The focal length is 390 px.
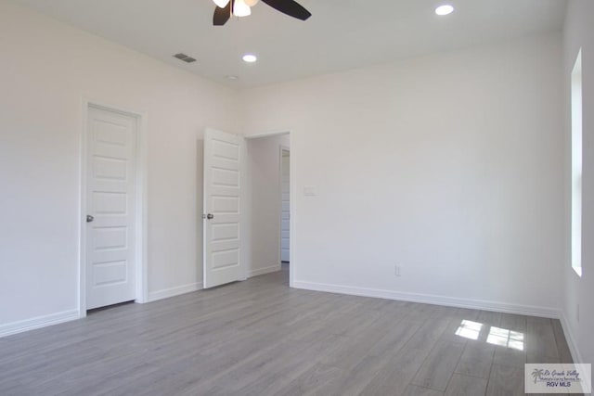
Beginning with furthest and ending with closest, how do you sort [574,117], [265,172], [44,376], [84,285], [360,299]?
1. [265,172]
2. [360,299]
3. [84,285]
4. [574,117]
5. [44,376]

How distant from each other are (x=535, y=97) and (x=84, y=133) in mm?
4445

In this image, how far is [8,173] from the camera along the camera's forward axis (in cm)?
328

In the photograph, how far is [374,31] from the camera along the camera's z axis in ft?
12.6

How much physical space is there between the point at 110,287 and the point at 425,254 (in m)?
3.45

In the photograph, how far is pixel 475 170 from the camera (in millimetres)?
4090

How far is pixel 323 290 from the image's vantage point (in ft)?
16.3

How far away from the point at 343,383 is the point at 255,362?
0.66 metres

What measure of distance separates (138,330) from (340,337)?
1.74 m

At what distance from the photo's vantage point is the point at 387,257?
4582 mm

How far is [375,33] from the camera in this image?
12.8 feet

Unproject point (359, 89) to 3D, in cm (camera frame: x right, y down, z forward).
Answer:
(78, -135, 482)

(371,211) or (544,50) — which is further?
(371,211)

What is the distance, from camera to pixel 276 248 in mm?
6590

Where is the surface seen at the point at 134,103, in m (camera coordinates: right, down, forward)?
(-1.81, -1.05, 4.33)

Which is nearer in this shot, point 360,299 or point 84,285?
point 84,285

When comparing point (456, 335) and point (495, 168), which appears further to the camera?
point (495, 168)

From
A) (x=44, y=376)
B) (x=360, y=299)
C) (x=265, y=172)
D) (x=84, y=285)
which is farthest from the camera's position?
(x=265, y=172)

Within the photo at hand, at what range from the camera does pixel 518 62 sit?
392 centimetres

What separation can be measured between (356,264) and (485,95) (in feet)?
7.80

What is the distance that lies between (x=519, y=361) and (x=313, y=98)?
12.2 feet

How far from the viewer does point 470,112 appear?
413cm

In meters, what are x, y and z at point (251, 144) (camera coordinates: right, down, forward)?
(-0.70, -0.84, 6.09)
